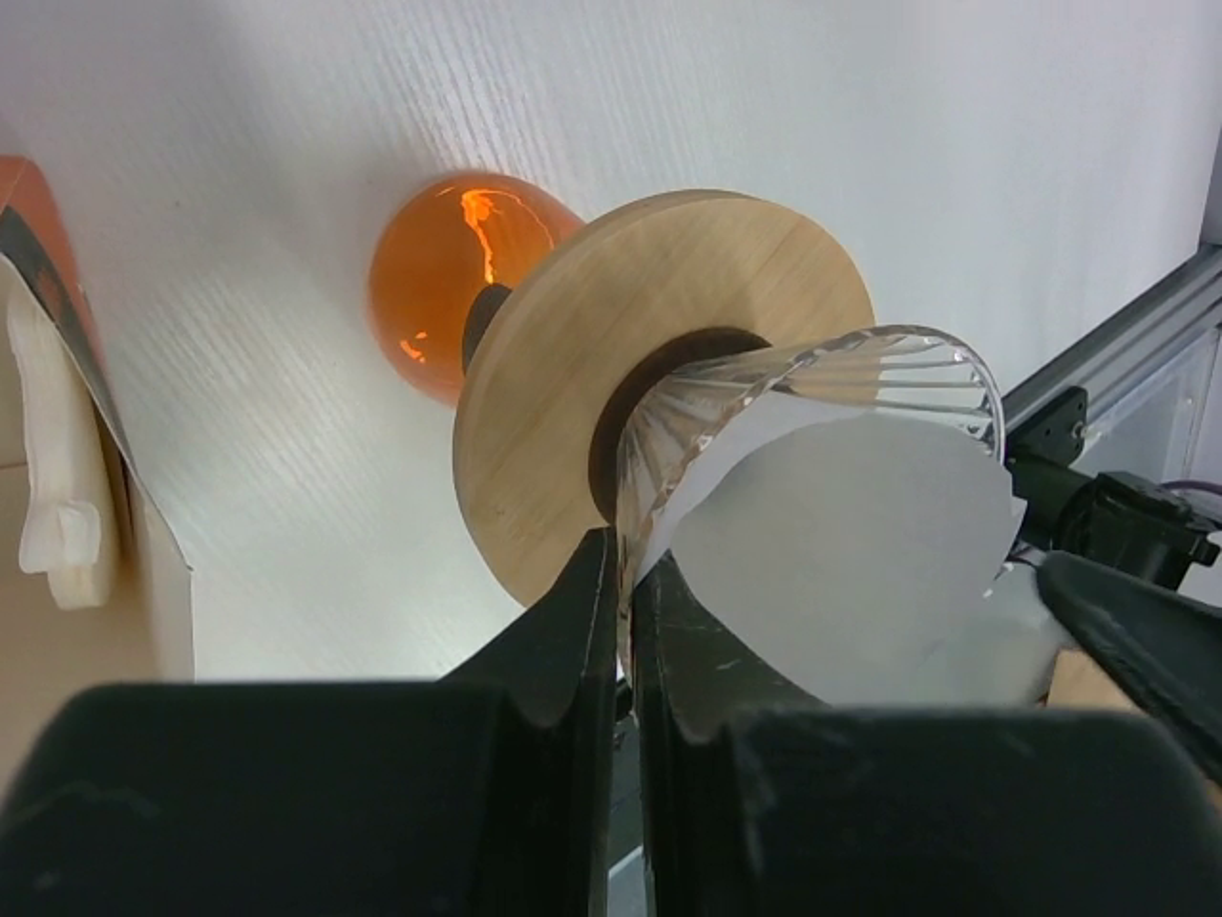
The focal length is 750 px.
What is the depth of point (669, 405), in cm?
14.4
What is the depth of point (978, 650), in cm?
66.5
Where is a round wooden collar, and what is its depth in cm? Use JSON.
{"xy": [673, 266], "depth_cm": 15.6}
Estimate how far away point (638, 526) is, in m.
0.123
